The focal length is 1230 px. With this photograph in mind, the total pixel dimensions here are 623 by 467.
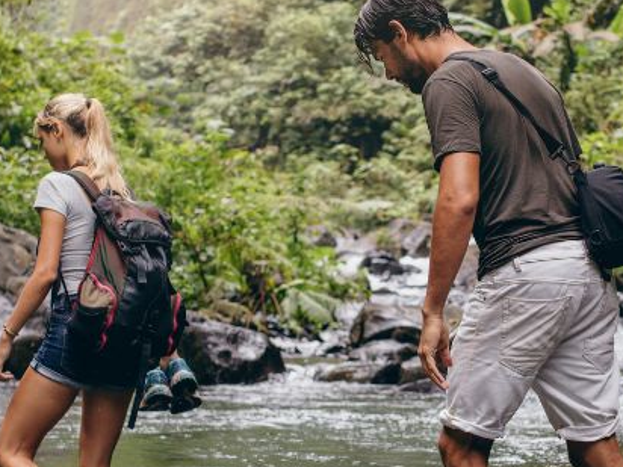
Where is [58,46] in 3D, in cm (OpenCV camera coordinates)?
(-415, -309, 2056)

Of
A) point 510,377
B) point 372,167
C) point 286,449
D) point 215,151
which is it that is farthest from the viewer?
point 372,167

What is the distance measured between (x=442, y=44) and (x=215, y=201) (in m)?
11.3

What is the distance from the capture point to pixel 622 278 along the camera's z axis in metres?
16.2

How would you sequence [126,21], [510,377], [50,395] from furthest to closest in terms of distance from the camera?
[126,21] > [50,395] > [510,377]

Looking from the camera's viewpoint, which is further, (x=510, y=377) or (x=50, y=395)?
(x=50, y=395)

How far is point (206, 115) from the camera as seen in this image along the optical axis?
3138 centimetres

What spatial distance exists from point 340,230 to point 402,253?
8.65 feet

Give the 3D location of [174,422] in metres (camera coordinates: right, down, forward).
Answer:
(-1.07, 1.49, 9.79)

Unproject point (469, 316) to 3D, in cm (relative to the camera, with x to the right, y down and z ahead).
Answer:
(53, 28, 409)

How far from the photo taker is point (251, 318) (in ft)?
49.5

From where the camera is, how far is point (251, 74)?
32259 mm

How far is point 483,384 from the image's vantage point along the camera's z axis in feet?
13.1

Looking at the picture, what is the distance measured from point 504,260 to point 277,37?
2848cm

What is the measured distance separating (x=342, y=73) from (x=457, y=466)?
86.6ft

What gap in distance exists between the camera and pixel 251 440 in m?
8.55

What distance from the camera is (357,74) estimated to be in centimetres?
2985

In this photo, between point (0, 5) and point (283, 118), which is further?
point (283, 118)

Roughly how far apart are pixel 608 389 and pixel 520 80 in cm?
109

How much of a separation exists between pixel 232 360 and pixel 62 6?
146 ft

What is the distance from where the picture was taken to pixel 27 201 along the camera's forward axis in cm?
1544

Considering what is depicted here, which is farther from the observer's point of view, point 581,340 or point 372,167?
point 372,167

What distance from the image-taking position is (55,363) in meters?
5.42
